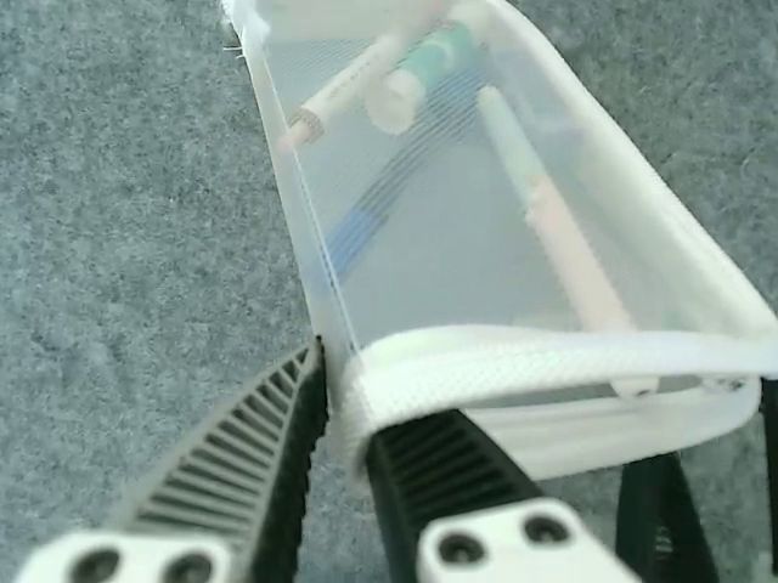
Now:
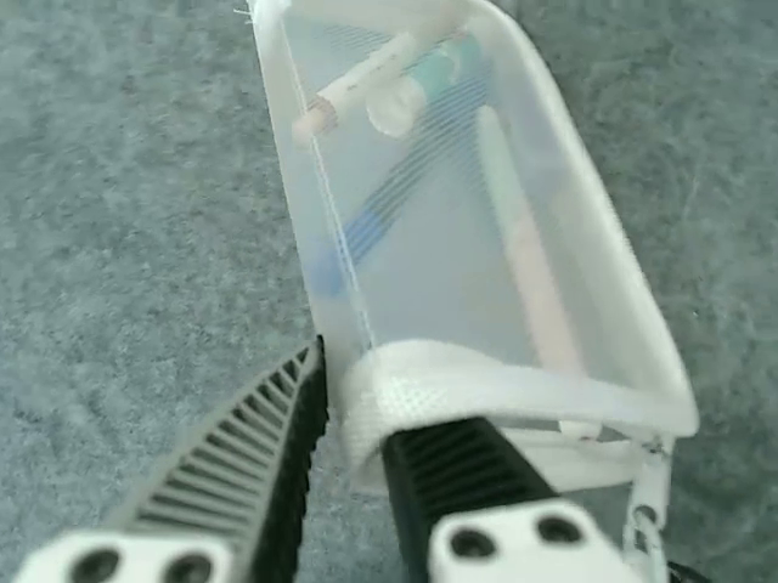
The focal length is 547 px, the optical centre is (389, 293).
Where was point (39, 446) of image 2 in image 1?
[49, 374]
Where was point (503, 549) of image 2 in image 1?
on the gripper
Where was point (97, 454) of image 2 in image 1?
[106, 398]
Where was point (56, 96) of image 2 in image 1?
[165, 34]
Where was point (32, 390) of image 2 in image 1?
[57, 317]
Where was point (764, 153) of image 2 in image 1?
out of view
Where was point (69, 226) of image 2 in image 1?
[142, 165]
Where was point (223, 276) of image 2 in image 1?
[279, 255]
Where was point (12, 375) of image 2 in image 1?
[41, 297]
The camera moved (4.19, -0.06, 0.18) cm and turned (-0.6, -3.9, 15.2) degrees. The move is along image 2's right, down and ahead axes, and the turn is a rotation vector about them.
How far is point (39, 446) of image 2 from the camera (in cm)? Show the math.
In image 1: (49, 374)
Lens distortion: small
Corrected for the turn = (49, 374) rotated by (0.6, 3.9, -15.2) degrees = (129, 443)
Parallax in x = 129 − 39 = 90 px
Pixels from centre = 129 − 389 = -260 px
Depth = (focal length × move right − pixels from centre × move ahead) ÷ parallax = (547 × 4.19 − (-260) × 0.18) ÷ 90 = (2291.93 − (-46.8)) ÷ 90 = 2338.73 ÷ 90 = 26.0 cm
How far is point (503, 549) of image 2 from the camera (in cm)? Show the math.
In image 1: it moves with the camera, so can't triangulate
Depth by eye ≈ 7.0 cm
